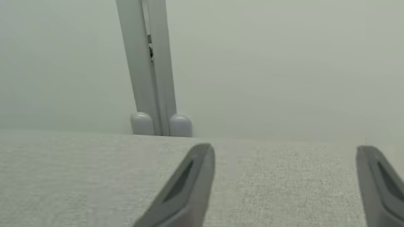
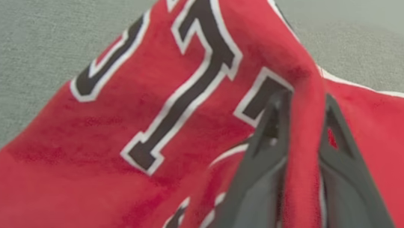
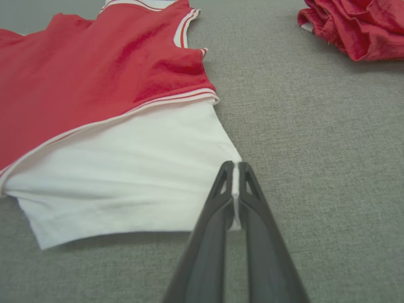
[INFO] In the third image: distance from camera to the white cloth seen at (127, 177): 13.5 cm
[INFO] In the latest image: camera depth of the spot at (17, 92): 21.4 cm
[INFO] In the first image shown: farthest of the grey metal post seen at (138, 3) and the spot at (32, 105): the spot at (32, 105)
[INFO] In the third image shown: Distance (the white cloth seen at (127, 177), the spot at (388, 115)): 18.5 cm
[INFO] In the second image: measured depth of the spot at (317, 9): 67.7 cm
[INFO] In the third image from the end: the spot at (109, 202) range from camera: 30.5 cm
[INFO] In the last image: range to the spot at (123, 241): 12.0 cm
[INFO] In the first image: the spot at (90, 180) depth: 33.8 cm
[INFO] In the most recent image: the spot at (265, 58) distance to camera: 20.1 cm
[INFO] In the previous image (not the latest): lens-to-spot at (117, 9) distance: 33.7 cm
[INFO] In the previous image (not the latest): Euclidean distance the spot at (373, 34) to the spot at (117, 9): 27.3 cm
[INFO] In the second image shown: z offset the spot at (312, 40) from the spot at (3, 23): 5.2 cm
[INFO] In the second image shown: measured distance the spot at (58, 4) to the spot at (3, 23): 4.6 cm
